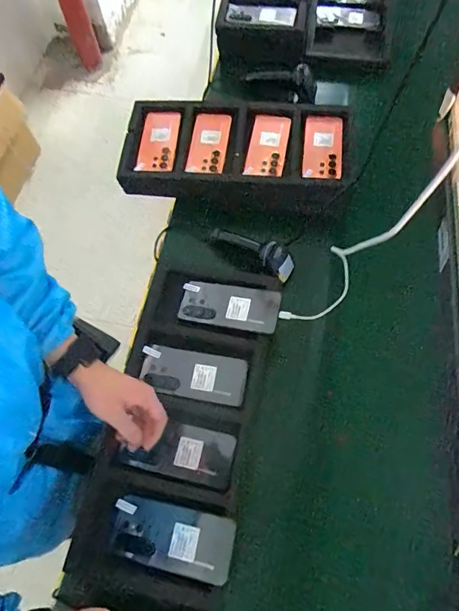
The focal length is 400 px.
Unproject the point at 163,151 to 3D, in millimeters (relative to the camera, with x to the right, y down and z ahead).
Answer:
(-136, -318, 820)

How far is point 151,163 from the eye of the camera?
81.0cm

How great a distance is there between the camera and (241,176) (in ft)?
2.602

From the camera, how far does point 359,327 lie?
0.595 metres

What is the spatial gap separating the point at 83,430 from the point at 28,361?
0.233 m

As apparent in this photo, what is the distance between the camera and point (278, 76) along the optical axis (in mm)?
963

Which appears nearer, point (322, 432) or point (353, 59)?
point (322, 432)

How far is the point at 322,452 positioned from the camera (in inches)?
22.16

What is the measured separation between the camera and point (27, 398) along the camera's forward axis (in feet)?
1.383

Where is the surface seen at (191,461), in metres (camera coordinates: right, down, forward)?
(-0.056, 0.232, 0.588)

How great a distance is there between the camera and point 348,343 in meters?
0.602

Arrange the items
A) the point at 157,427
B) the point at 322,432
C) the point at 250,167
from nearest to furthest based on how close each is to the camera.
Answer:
the point at 157,427
the point at 322,432
the point at 250,167

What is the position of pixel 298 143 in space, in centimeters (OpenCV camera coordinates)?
(14.3, -33.3, 81.5)

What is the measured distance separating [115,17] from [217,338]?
209.2cm

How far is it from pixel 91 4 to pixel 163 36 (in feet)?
1.543

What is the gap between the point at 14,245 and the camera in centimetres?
43.4

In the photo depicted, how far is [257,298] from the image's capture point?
2.186 ft

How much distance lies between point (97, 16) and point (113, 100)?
0.380 metres

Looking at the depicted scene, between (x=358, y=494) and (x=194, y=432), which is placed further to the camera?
(x=194, y=432)

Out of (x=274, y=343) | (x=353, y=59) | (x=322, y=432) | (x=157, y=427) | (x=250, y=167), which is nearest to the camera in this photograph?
(x=157, y=427)

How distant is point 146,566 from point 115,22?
236.0 cm

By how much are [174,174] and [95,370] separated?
471 mm

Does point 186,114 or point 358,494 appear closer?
point 358,494
